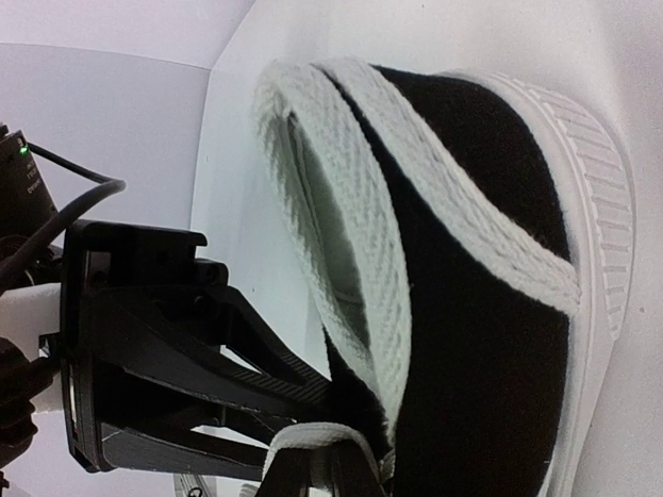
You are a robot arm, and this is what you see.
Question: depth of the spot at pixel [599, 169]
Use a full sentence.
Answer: In this image, the depth of the spot at pixel [599, 169] is roughly 6.2cm.

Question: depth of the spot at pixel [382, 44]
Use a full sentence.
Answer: In this image, the depth of the spot at pixel [382, 44] is roughly 17.6cm.

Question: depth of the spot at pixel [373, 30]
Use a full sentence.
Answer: In this image, the depth of the spot at pixel [373, 30] is roughly 18.3cm.

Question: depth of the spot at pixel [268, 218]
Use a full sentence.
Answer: In this image, the depth of the spot at pixel [268, 218] is roughly 29.1cm.

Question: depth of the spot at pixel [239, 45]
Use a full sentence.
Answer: In this image, the depth of the spot at pixel [239, 45] is roughly 44.6cm.

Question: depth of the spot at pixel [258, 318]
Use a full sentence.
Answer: In this image, the depth of the spot at pixel [258, 318] is roughly 14.2cm.

